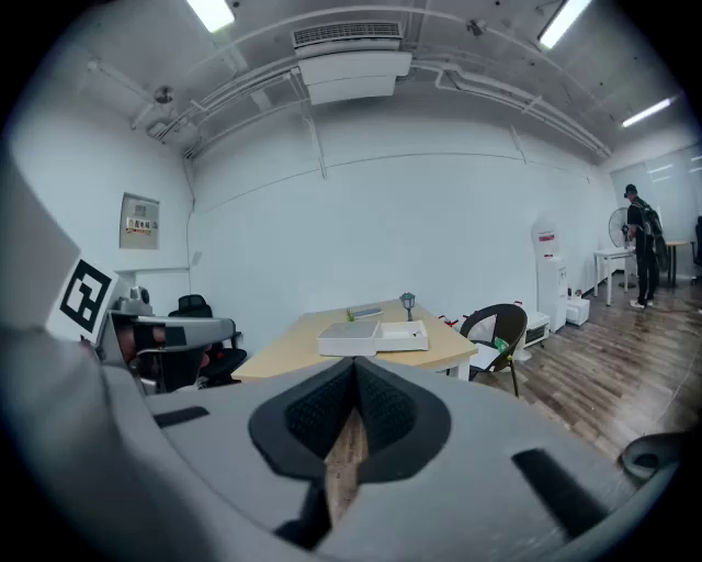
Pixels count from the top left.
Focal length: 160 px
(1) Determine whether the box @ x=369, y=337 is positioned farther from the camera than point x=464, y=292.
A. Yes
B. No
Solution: B
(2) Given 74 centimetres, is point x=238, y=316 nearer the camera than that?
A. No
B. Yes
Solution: A
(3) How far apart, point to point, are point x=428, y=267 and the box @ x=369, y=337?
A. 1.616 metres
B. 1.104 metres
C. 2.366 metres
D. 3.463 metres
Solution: B
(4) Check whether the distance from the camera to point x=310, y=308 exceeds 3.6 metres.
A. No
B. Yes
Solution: A
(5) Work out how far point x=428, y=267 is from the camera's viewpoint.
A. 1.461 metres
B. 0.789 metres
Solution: A
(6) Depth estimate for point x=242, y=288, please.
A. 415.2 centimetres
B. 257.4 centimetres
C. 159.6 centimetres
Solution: C
